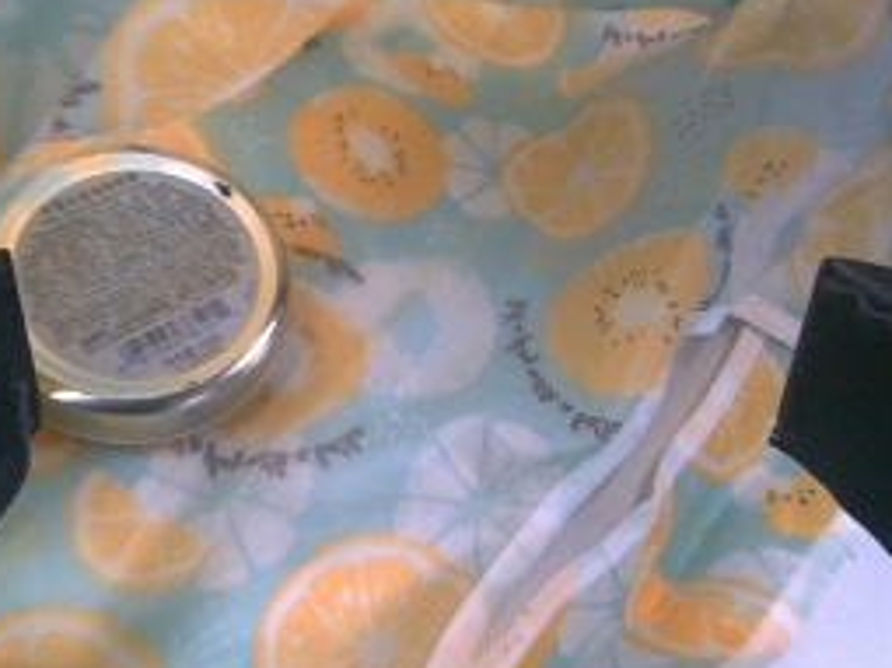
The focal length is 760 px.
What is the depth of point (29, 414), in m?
0.085
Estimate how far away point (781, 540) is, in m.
0.202
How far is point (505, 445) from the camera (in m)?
0.195
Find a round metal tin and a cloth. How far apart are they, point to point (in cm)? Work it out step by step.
Round metal tin: at (148, 253), depth ≈ 17.0 cm
Cloth: at (554, 127), depth ≈ 23.7 cm
Difference across the image ≈ 11.8 cm
Depth difference = 23.7 - 17.0 = 6.7 cm
Straight-line distance = √(difference across the image² + depth difference²) = √(11.8² + 6.7²) = 13.6 cm
